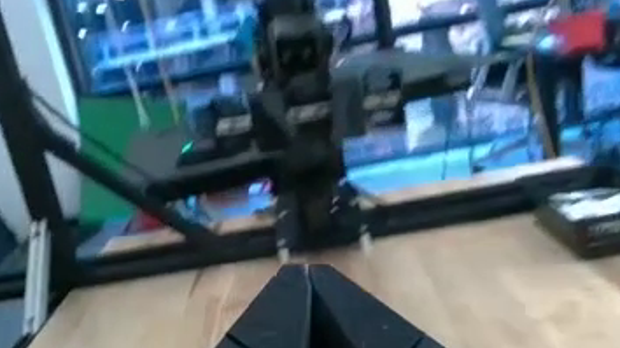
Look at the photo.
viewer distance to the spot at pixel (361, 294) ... 89 mm
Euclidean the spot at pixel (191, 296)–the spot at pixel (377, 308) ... 630 mm
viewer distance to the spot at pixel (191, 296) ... 681 mm
